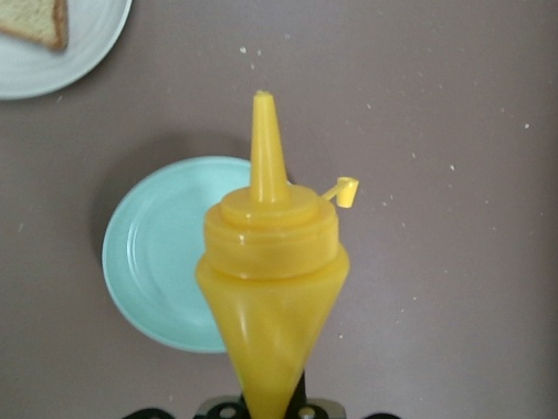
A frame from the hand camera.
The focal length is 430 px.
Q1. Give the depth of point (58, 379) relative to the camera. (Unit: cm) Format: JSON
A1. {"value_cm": 44.2}

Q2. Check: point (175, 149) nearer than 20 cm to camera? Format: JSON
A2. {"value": false}

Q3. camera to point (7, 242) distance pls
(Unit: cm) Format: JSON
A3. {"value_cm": 38.3}

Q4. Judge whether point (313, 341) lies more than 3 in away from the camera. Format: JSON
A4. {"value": true}

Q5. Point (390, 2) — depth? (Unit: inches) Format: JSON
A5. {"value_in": 14.2}

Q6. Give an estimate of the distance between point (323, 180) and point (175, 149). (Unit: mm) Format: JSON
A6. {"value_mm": 137}

